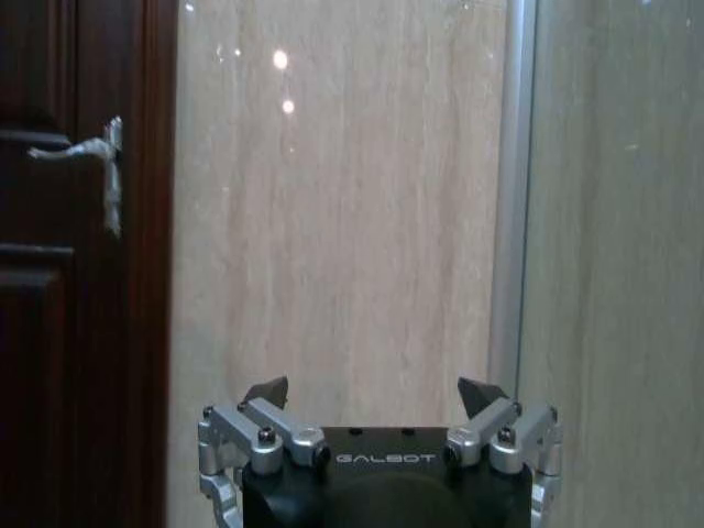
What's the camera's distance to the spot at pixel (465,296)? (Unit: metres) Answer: Measured from the camera, the spot at pixel (465,296) is 0.558 metres away.
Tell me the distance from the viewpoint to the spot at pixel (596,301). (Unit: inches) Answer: From the lens, the spot at pixel (596,301) is about 23.7 inches away.
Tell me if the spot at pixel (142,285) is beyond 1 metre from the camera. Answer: nope
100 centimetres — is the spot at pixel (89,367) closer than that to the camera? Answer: yep
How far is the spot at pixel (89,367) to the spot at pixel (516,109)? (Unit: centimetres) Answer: The 3D distance between the spot at pixel (89,367) and the spot at pixel (516,109) comes to 72.9 centimetres.
